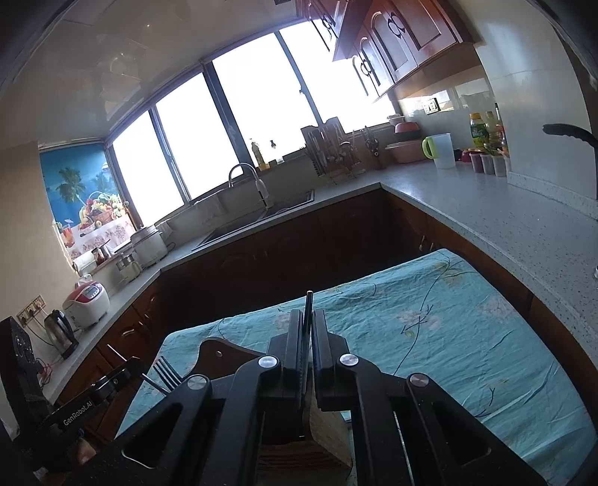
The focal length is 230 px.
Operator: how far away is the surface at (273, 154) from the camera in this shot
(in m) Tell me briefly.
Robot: Estimated at 1.56 m.
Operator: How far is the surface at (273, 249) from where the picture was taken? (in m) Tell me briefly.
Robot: About 1.20 m from the camera.
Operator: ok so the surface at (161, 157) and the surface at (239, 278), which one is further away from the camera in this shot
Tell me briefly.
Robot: The surface at (161, 157), I'd say.
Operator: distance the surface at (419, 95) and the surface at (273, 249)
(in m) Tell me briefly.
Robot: Approximately 1.36 m.
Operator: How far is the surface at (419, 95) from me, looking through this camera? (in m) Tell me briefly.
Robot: Approximately 1.08 m.
